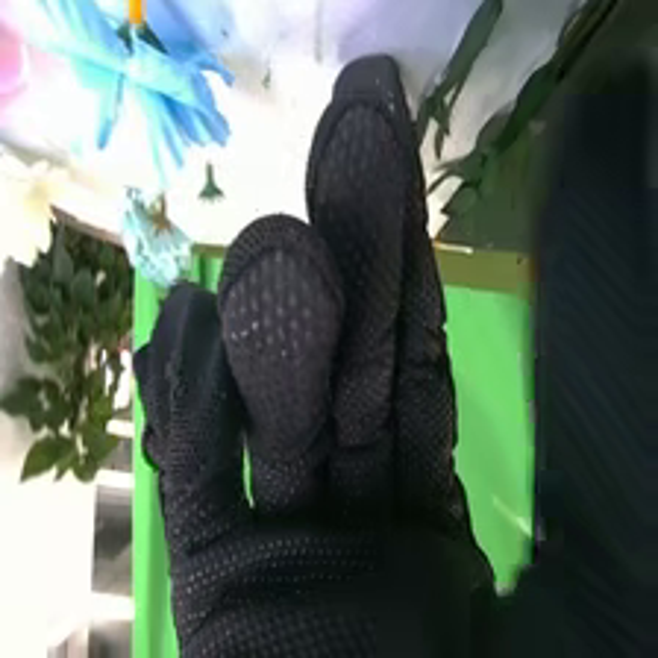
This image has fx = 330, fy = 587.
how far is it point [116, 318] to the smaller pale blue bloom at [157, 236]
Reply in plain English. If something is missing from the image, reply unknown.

Approximately 2.85 metres.

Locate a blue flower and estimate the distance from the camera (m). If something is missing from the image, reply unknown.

[148, 80], 0.08 metres

